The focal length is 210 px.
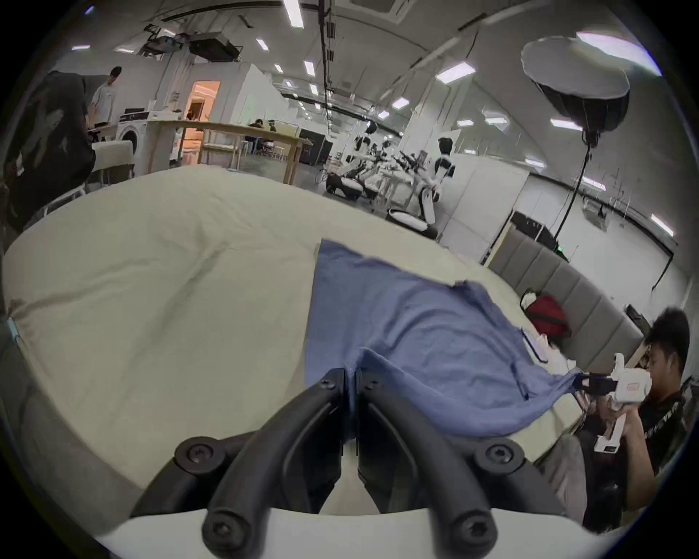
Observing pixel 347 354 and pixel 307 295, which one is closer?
pixel 347 354

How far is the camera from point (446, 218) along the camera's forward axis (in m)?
3.291

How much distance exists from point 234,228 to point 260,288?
0.216m

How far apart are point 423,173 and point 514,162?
305.12 inches

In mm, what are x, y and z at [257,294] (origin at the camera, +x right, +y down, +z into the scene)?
(-132, 21, 278)

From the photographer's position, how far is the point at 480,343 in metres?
0.376

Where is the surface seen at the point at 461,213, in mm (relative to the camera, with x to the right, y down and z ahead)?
(1838, -1097, 2970)

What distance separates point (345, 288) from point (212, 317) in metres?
0.227

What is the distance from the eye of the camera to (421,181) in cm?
228.0

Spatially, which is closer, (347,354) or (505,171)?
(347,354)

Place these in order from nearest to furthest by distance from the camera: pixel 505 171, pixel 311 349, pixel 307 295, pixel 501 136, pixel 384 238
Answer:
pixel 311 349, pixel 307 295, pixel 384 238, pixel 505 171, pixel 501 136

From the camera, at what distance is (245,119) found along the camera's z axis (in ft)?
16.207

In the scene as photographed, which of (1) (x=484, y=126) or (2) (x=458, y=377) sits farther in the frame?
(1) (x=484, y=126)

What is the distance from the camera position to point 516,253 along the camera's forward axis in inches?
40.30

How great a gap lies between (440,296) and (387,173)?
435.8cm

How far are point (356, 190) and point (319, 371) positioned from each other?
3780mm

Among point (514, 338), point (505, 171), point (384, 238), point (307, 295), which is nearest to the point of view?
point (307, 295)

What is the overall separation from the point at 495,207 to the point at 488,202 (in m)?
0.157

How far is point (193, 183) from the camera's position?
22.52 inches

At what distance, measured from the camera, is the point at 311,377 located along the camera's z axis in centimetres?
20.6

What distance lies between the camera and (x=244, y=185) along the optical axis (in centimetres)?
74.3

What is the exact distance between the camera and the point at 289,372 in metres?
0.202

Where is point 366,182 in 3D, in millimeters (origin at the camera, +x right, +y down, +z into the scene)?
(416, -2381, 4696)
